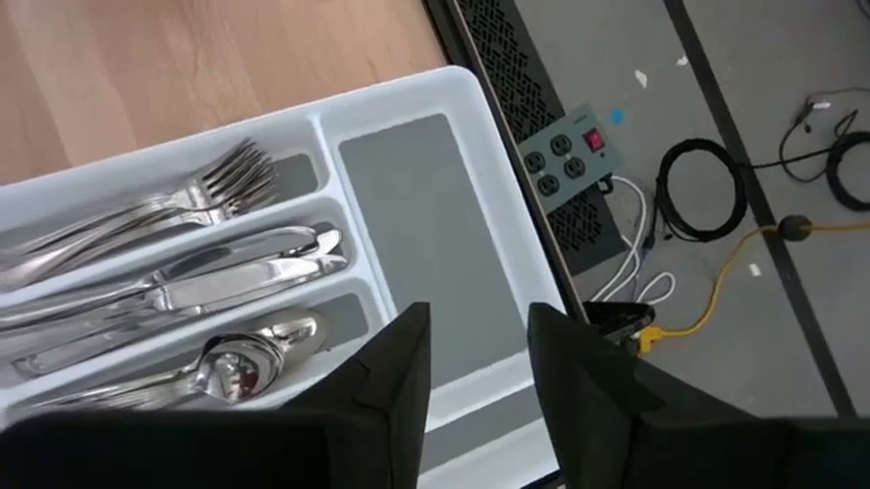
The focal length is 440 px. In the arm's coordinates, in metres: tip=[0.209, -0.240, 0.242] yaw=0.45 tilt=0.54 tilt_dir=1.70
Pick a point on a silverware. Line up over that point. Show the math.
Silverware: at (227, 189)
Going straight down, the gripper lands at: (390, 316)
Error right in the image ≈ -0.121 m
Error up in the image ≈ 0.088 m
Image right, in the arm's axes = (cos(yaw), sin(yaw)) = (cos(0.45), sin(0.45)) = (0.900, 0.435)
Image up, in the arm's axes = (-sin(yaw), cos(yaw)) = (-0.435, 0.900)
Move = error right · image right + error up · image up = -0.121 · (0.900, 0.435) + 0.088 · (-0.435, 0.900) = (-0.147, 0.027) m
Goal = tip + move = (0.209, -0.240) + (-0.147, 0.027) = (0.062, -0.213) m
Length of the move = √((-0.147)² + 0.027²) = 0.149 m
Lined up already (within 0.02 m)? 0.149 ≥ 0.02, so no
